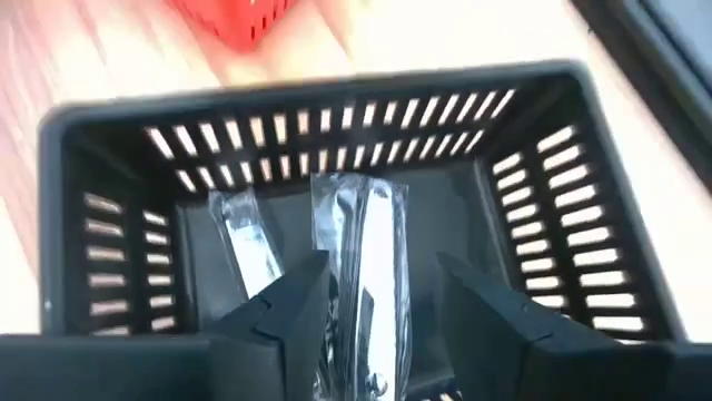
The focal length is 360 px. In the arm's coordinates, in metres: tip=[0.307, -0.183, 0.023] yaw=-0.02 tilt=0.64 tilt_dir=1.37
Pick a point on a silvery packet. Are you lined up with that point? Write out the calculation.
Silvery packet: pixel (362, 235)
Going straight down, the gripper lands at: (377, 269)
Offset right in the image ≈ -0.005 m
Offset up in the image ≈ 0.012 m
Image right, in the arm's axes = (cos(yaw), sin(yaw)) = (cos(-0.02), sin(-0.02)) = (1.000, -0.020)
Image up, in the arm's axes = (-sin(yaw), cos(yaw)) = (0.020, 1.000)
Move = offset right × image right + offset up × image up = -0.005 × (1.000, -0.020) + 0.012 × (0.020, 1.000) = (-0.005, 0.012) m
Target = tip + move = (0.307, -0.183) + (-0.005, 0.012) = (0.302, -0.171) m
Distance to move = √((-0.005)² + 0.012²) = 0.013 m
Lined up (within 0.02 m)? 0.013 < 0.02, so yes
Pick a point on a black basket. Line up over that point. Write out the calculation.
Black basket: pixel (335, 124)
Going straight down, the gripper lands at: (377, 269)
Offset right in the image ≈ -0.018 m
Offset up in the image ≈ 0.042 m
Image right, in the arm's axes = (cos(yaw), sin(yaw)) = (cos(-0.02), sin(-0.02)) = (1.000, -0.020)
Image up, in the arm's axes = (-sin(yaw), cos(yaw)) = (0.020, 1.000)
Move = offset right × image right + offset up × image up = -0.018 × (1.000, -0.020) + 0.042 × (0.020, 1.000) = (-0.017, 0.042) m
Target = tip + move = (0.307, -0.183) + (-0.017, 0.042) = (0.290, -0.141) m
Distance to move = √((-0.017)² + 0.042²) = 0.045 m
Lined up before moving (within 0.02 m)? 0.045 ≥ 0.02, so no
